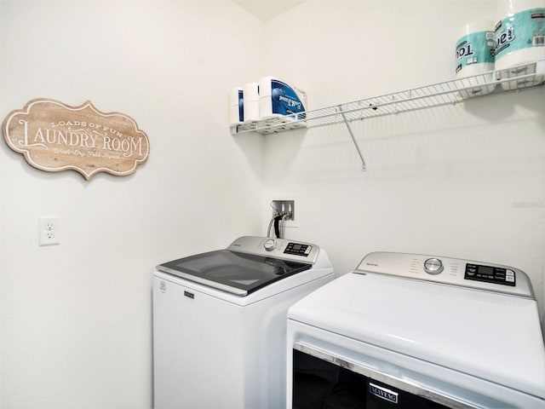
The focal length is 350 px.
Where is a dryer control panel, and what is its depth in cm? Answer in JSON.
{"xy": [450, 272], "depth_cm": 122.1}
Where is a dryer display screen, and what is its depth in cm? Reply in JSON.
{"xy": [490, 274], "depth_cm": 116.5}
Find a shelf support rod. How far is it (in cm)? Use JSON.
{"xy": [353, 139], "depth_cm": 158.4}
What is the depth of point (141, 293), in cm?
149.2
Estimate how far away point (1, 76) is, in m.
1.134
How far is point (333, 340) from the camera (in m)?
0.959
